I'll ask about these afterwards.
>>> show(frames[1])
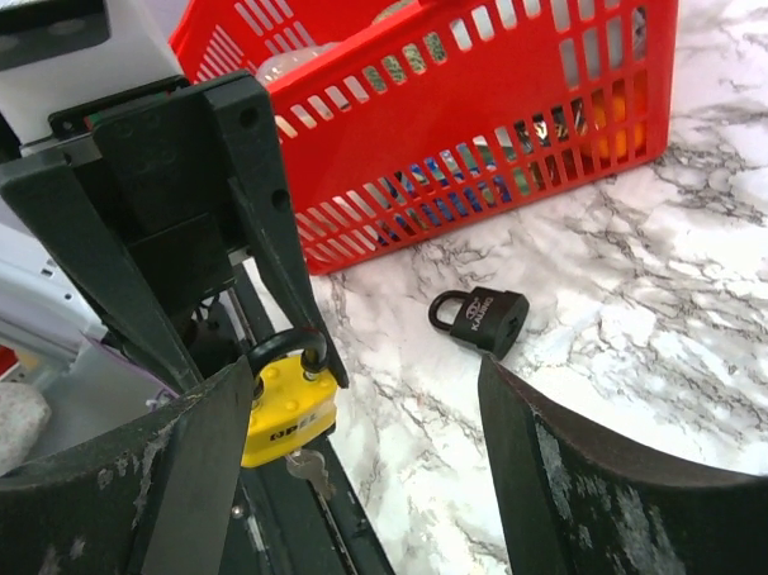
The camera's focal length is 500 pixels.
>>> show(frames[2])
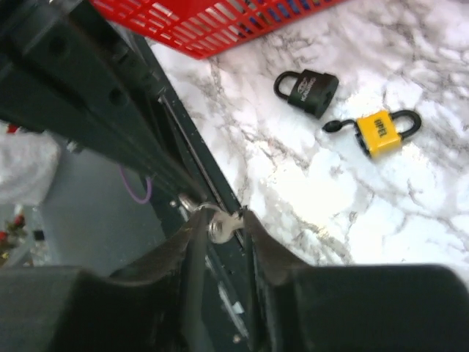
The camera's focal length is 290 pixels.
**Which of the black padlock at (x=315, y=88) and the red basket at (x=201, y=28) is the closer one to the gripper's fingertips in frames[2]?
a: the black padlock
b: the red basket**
a

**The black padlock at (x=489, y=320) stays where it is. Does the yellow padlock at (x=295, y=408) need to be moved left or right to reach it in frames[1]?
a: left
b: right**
b

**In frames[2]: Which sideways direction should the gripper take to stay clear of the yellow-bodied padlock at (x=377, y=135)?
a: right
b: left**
b

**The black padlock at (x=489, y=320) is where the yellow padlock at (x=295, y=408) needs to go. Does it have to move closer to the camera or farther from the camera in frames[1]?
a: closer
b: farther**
b

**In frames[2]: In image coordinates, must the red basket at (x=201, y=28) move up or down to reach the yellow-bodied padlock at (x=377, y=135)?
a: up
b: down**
b

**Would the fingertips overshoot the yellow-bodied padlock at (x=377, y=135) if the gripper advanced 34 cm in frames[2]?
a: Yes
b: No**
a

